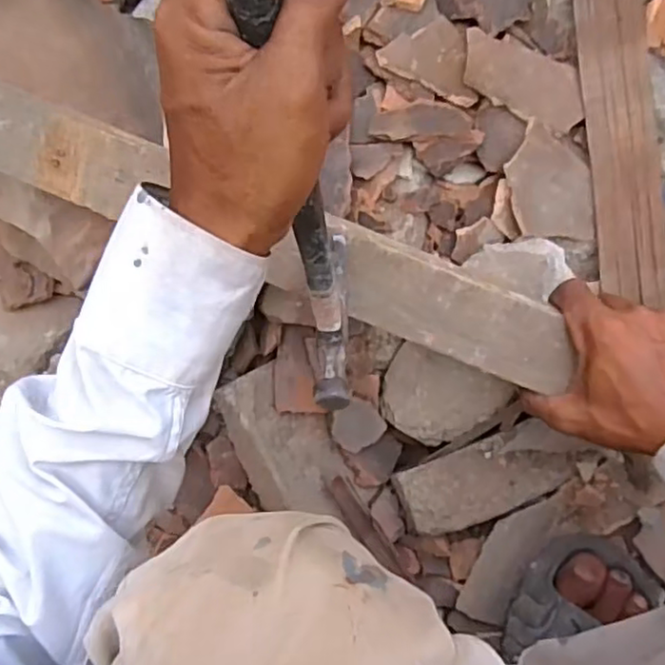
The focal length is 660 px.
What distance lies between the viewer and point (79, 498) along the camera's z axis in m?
0.270

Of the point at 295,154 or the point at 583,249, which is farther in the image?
the point at 583,249

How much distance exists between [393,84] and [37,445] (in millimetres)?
461

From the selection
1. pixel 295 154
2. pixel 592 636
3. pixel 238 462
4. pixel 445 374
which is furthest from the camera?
pixel 238 462

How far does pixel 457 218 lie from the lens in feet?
1.945

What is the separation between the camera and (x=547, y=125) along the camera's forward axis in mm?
562

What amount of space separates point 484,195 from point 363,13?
0.196 m

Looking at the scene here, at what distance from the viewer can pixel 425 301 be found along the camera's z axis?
0.460 meters

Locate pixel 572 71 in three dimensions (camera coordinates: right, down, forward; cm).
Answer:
(19.8, -21.7, 57.0)

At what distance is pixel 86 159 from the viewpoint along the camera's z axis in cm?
46.2

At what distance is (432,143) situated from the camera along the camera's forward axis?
0.569m

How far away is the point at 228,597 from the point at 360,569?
0.044m

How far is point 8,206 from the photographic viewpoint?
572mm

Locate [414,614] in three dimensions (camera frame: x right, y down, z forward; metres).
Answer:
(0.025, 0.088, 0.206)

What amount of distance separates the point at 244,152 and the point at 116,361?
0.320 ft

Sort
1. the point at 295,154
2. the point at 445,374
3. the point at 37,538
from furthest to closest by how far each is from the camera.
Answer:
the point at 445,374
the point at 37,538
the point at 295,154

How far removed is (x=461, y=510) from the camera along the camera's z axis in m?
0.562

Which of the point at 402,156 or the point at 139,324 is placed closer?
the point at 139,324

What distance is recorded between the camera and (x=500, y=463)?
1.894 feet

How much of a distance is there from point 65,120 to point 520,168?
1.164ft

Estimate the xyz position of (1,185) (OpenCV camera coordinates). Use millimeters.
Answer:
(-299, -132, 571)

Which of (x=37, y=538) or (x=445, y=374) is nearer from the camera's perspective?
(x=37, y=538)

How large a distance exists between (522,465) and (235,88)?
453 millimetres
